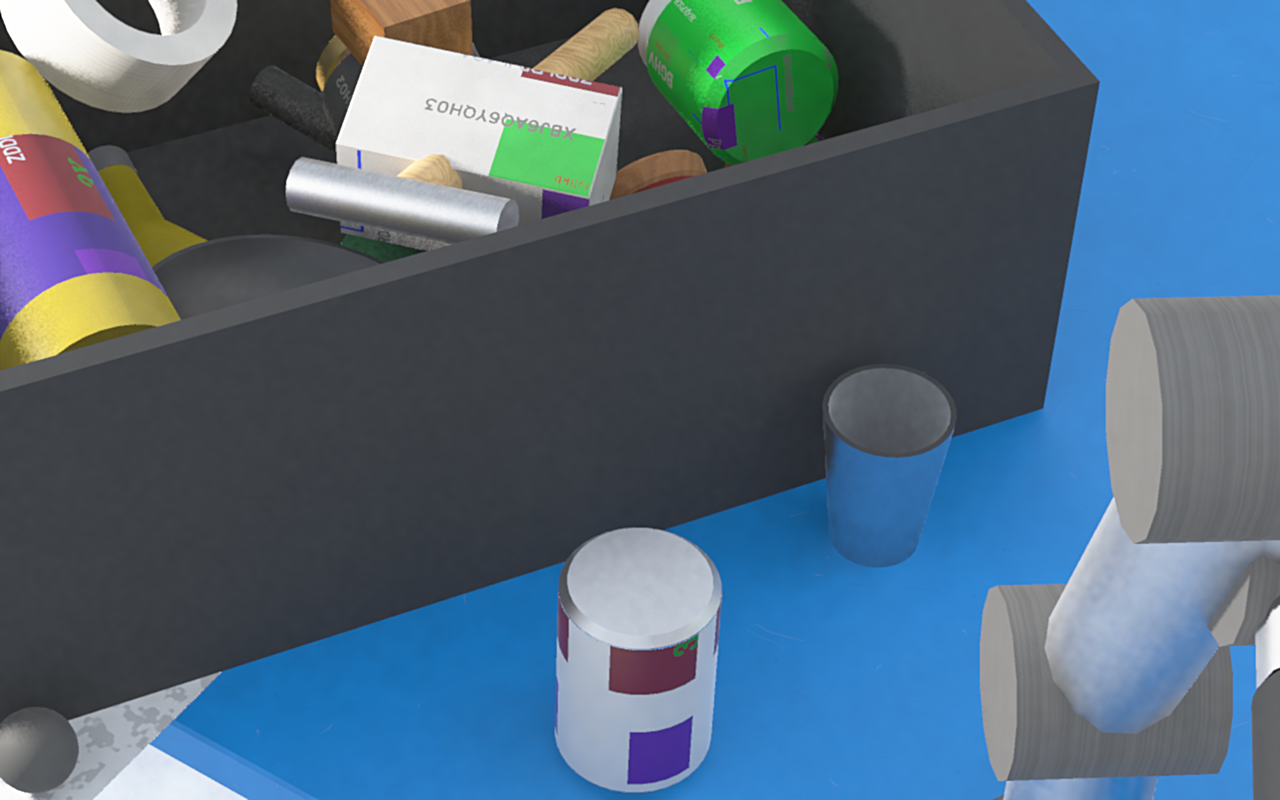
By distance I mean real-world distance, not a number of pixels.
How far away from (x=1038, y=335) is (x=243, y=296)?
0.41 meters

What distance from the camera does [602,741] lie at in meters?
1.42

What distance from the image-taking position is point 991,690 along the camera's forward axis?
1.29 metres

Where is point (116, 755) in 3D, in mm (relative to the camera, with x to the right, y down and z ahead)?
(-246, 167, 1451)

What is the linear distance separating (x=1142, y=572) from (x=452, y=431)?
17.29 inches

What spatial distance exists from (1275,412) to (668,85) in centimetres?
72.5

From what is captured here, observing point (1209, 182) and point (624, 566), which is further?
point (1209, 182)

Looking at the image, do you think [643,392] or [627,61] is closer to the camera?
[643,392]

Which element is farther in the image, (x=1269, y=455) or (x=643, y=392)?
(x=643, y=392)

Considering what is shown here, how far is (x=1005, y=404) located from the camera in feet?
5.33

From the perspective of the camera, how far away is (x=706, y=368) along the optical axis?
1.50 m

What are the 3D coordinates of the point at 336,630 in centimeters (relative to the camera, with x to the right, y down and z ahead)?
(-14.8, 11.3, 150.7)

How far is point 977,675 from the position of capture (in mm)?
1505

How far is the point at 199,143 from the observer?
1.77m

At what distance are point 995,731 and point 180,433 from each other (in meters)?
0.38

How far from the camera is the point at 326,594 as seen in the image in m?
1.49

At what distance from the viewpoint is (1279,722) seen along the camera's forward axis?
40.98 inches

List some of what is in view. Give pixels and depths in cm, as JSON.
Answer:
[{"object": "cup", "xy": [880, 483], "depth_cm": 150.2}, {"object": "hammer", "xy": [432, 177], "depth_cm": 147.9}]
